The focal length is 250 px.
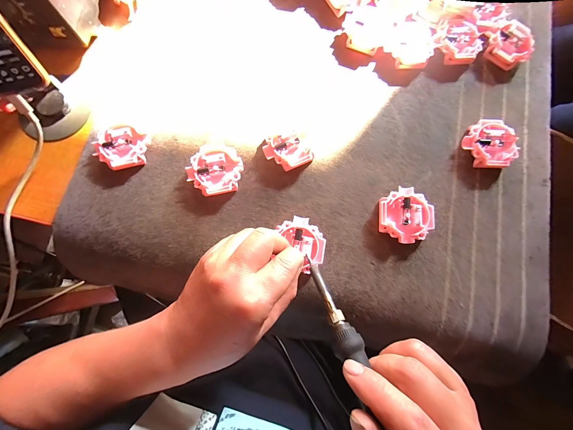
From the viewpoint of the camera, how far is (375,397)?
149mm

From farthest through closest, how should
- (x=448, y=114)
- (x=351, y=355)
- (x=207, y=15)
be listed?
1. (x=207, y=15)
2. (x=448, y=114)
3. (x=351, y=355)

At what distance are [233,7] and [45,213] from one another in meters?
0.324

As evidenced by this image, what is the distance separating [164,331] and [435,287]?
24.7cm

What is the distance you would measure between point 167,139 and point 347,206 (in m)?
0.209

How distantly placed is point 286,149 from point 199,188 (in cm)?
9.6

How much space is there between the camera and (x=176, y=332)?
192mm

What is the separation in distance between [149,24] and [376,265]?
39.1 centimetres

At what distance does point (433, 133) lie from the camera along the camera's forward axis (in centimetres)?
28.1

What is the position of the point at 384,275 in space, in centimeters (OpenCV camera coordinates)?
(9.6, 5.9, 24.9)

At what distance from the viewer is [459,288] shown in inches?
9.77

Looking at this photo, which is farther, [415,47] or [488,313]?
[415,47]

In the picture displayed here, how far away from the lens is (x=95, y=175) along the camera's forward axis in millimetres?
268

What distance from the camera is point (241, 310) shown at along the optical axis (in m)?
0.169

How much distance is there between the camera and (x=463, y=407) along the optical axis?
158mm

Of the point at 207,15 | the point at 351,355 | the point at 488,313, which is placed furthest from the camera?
the point at 207,15

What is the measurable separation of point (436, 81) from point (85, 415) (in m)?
0.482

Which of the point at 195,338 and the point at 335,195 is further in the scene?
the point at 335,195

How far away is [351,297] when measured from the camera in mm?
247

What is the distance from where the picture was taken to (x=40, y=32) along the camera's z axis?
0.924 ft

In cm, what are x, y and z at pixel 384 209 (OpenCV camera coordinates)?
(9.7, -0.5, 25.1)

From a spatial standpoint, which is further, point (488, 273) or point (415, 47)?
point (415, 47)

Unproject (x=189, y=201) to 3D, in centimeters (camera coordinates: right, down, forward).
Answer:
(-10.1, -1.4, 26.3)
